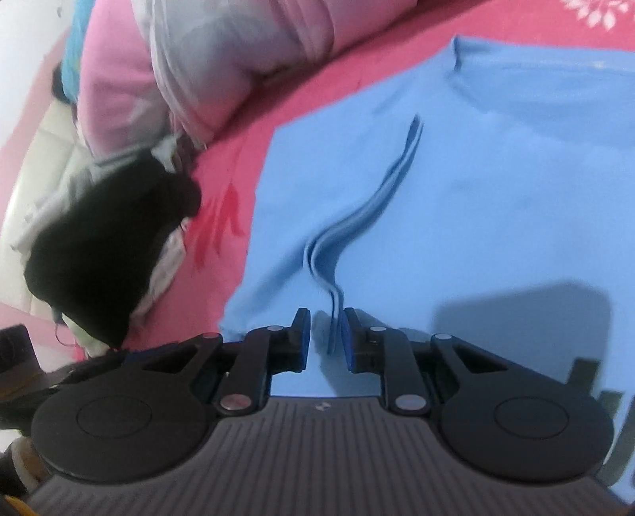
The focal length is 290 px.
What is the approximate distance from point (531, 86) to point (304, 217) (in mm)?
167

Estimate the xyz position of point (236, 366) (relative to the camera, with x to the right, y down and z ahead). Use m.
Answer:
(-0.024, 0.028, 0.073)

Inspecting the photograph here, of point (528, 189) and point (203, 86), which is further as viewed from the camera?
point (203, 86)

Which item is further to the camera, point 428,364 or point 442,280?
point 442,280

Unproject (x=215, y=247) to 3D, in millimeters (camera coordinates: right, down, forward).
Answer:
(-113, -14, 290)

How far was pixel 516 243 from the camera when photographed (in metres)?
0.114

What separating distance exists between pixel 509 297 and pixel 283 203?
0.161 metres

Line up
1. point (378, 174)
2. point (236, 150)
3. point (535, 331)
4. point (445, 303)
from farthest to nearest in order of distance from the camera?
point (236, 150), point (378, 174), point (445, 303), point (535, 331)

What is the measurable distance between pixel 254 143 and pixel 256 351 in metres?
0.254

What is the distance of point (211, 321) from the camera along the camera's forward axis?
0.267m

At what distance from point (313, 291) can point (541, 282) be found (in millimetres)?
117

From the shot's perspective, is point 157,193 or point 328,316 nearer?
point 328,316

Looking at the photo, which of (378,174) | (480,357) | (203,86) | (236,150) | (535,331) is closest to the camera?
(480,357)

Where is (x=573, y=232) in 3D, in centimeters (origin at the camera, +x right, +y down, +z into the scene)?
(11.0, -1.2, 9.7)

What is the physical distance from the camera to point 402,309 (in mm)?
143

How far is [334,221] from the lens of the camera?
169 millimetres

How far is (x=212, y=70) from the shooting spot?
0.698 feet

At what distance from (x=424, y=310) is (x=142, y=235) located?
13.22 inches

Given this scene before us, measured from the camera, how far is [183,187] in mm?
335

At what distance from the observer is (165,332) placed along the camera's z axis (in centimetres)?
34.0

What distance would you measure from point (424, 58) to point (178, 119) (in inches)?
11.04

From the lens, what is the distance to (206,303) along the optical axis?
28.0 centimetres

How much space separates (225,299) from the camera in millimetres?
258
